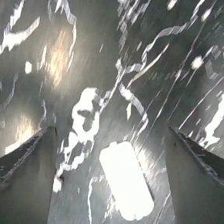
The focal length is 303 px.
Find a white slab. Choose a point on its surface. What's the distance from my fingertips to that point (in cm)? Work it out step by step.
Where the fingertips would meet: at (111, 135), depth: about 14.9 cm
White slab: at (127, 179), depth: about 24.8 cm
Forward = object depth - fingertip depth = 24.8 - 14.9 = 9.9 cm
Right of the fingertips: about 1.2 cm
Down from the fingertips: about 4.9 cm
Distance = sqrt(forward^2 + right^2 + down^2) = sqrt(9.9^2 + 1.2^2 + 4.9^2) = 11.1 cm
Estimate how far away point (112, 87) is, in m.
0.242
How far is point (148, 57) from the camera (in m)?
0.235
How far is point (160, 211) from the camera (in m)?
0.251
